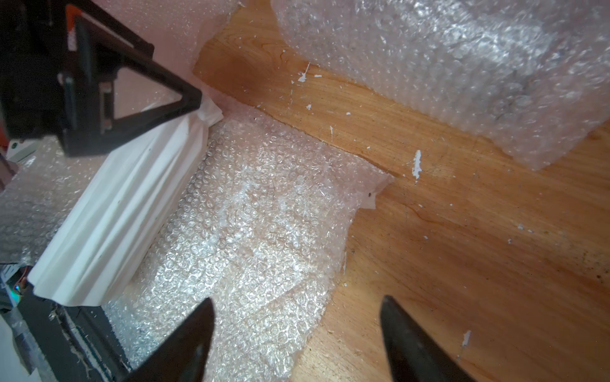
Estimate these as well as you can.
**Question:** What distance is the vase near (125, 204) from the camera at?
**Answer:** 0.232 meters.

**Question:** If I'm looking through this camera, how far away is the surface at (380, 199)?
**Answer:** 0.214 meters.

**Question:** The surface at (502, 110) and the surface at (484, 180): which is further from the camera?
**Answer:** The surface at (484, 180).

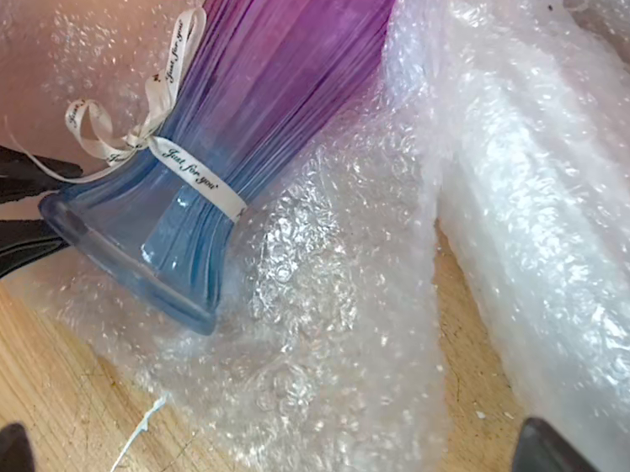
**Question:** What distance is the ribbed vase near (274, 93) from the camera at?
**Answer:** 0.248 meters.

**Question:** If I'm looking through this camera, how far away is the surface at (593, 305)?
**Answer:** 0.190 meters.

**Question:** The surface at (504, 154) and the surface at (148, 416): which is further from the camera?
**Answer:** The surface at (148, 416).

